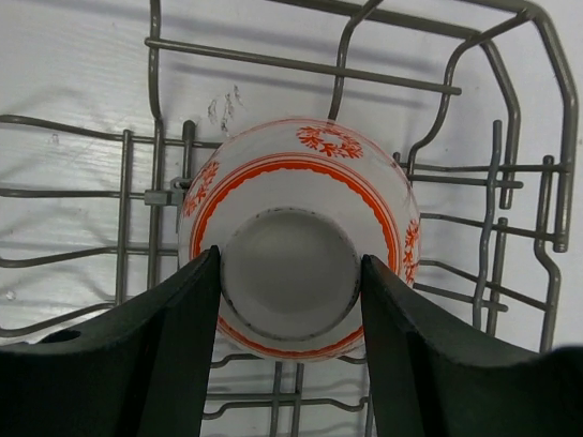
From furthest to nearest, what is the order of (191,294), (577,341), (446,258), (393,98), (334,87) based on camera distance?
(577,341) > (446,258) > (393,98) > (334,87) > (191,294)

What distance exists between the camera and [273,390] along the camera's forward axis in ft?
0.816

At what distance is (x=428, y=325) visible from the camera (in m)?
0.084

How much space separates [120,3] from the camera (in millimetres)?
208

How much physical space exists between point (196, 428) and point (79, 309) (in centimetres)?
13.3

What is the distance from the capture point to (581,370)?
0.112 ft

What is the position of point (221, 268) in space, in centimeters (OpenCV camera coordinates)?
(-2.4, 1.7, 14.5)

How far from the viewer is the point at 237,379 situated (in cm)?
24.5

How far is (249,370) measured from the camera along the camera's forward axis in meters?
0.246

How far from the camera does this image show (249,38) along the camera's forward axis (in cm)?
22.4

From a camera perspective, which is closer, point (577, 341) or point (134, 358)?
point (134, 358)

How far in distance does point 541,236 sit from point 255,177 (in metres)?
0.125

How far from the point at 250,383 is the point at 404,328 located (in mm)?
185

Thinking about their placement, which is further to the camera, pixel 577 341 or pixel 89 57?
pixel 577 341

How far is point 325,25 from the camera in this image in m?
0.232

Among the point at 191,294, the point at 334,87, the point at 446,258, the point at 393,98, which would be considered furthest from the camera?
the point at 446,258

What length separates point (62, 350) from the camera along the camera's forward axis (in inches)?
2.51

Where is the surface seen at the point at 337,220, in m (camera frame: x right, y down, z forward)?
(0.016, 0.001, 0.146)

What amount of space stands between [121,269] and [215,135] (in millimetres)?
86

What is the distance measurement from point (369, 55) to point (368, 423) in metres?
0.226

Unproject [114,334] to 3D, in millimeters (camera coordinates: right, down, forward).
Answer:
(-33, 22, 79)

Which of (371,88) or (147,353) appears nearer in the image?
(147,353)

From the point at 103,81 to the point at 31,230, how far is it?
0.082m
